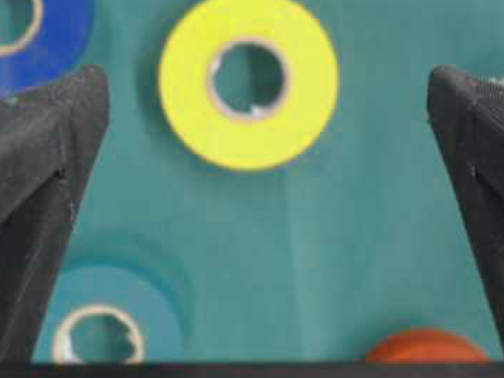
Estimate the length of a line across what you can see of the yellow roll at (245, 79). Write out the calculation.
True size ≈ 7.6 cm
Edge pixels: (159, 79), (337, 79)
Size in the image = 337 - 159 = 178 px
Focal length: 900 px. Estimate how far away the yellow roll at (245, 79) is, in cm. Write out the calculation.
Depth = focal length * true size / size in the image = 900 * 7.6 / 178 = 38.4 cm
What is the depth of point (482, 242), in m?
0.141
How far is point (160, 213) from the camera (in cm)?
40.1
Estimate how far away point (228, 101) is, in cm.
40.1
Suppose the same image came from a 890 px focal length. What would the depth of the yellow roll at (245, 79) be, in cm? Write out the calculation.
Depth = focal length * true size / size in the image = 890 * 7.6 / 178 = 38.0 cm
